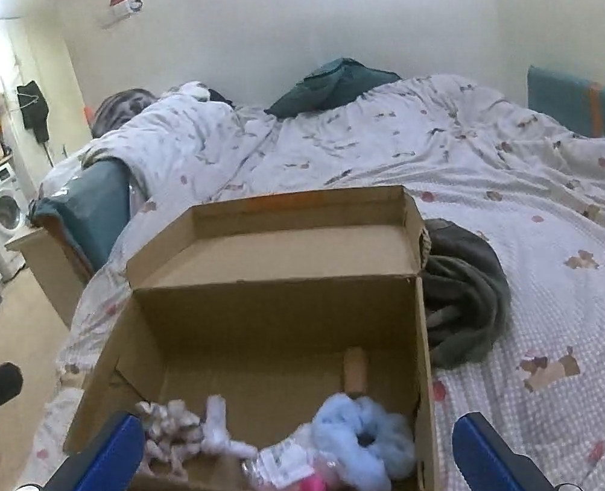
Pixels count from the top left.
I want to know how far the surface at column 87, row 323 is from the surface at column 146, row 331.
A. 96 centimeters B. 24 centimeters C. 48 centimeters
B
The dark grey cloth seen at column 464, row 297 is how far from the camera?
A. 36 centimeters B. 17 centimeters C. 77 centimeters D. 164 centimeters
A
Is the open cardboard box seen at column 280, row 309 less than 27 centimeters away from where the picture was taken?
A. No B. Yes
A
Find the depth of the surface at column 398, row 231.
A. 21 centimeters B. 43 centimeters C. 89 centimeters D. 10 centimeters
B
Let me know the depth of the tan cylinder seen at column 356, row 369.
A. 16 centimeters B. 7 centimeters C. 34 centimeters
C
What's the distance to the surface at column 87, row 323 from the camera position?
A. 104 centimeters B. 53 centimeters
B
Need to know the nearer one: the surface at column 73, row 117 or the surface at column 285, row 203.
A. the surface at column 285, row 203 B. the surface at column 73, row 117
A
